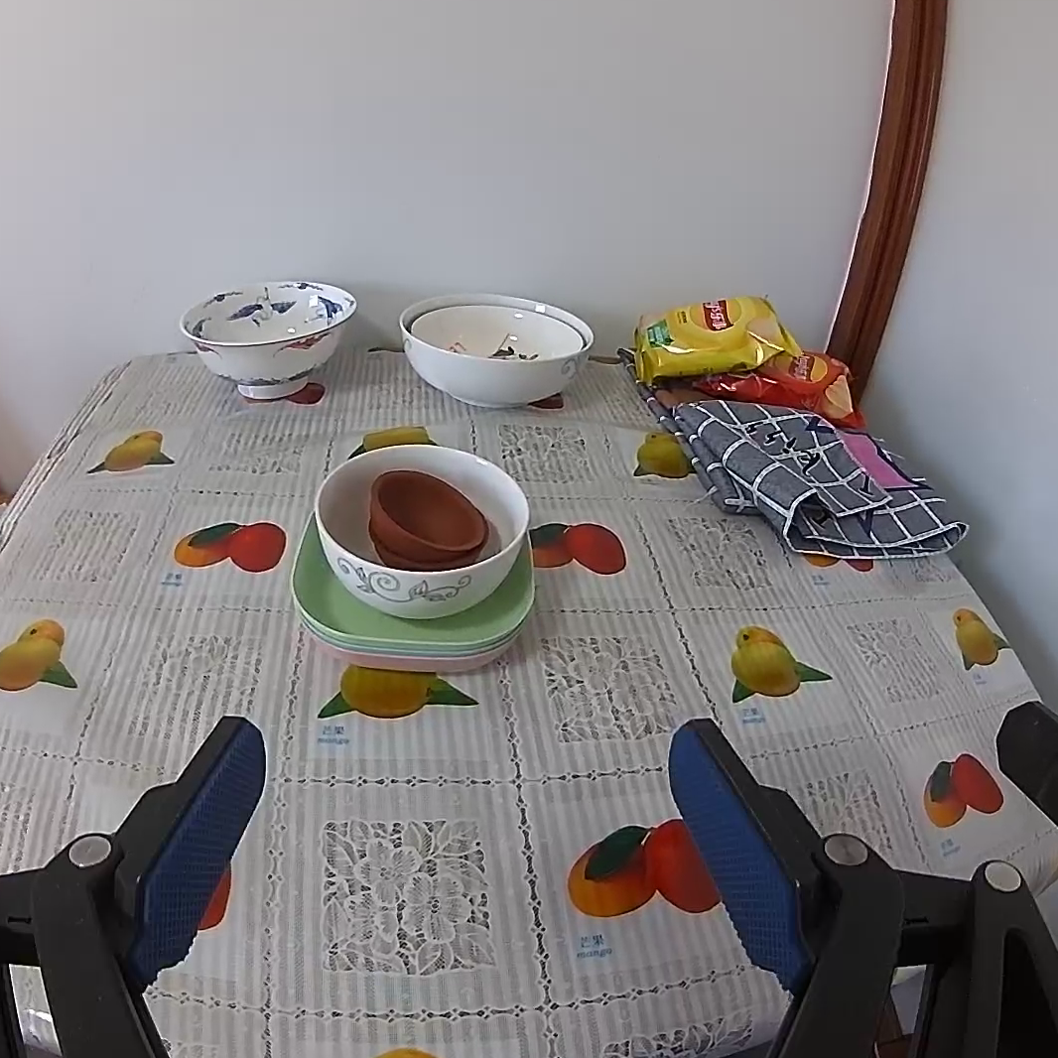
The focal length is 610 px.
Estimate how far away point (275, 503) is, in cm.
45.6
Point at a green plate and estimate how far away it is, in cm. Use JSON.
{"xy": [336, 615], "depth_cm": 33.4}
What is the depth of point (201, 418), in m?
0.545
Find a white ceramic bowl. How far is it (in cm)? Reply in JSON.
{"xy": [397, 593], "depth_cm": 31.6}
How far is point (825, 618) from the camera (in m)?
0.410
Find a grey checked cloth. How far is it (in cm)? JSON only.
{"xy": [855, 476], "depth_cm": 50.1}
